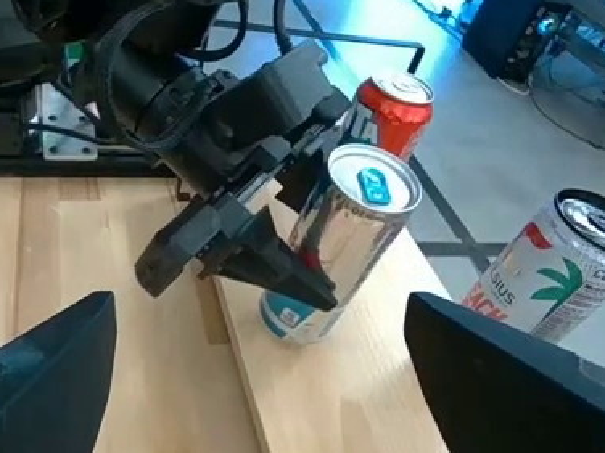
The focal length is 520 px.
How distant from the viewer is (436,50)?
340.0 cm

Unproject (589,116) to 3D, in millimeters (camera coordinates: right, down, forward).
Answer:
(1563, -608, 3133)

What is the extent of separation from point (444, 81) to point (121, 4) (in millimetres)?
3021

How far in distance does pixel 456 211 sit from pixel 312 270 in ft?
6.345

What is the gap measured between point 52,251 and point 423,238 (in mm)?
1676

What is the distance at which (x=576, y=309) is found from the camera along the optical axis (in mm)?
306

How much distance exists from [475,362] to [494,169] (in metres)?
2.553

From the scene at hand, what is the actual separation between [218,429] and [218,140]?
19.9 centimetres

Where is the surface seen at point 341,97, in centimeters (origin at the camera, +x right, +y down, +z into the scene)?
(2.5, -8.8, 36.2)

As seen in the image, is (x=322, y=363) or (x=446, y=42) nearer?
(x=322, y=363)

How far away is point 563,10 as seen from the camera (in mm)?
3070

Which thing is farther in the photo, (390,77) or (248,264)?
(390,77)

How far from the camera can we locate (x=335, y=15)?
3369mm

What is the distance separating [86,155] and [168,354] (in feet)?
0.726

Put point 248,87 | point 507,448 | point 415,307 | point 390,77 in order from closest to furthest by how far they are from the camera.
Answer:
point 507,448 < point 415,307 < point 248,87 < point 390,77

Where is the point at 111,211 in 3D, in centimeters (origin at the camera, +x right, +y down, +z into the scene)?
(-17.8, -1.5, 47.0)

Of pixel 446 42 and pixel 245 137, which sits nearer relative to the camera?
pixel 245 137

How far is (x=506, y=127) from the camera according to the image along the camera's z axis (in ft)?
9.309

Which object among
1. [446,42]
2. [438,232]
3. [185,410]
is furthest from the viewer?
[446,42]

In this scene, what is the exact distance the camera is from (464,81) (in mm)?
3163

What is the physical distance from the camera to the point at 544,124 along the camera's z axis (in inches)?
117.98

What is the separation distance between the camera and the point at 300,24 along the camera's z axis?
3.105m

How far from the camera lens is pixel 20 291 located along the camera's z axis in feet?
1.242
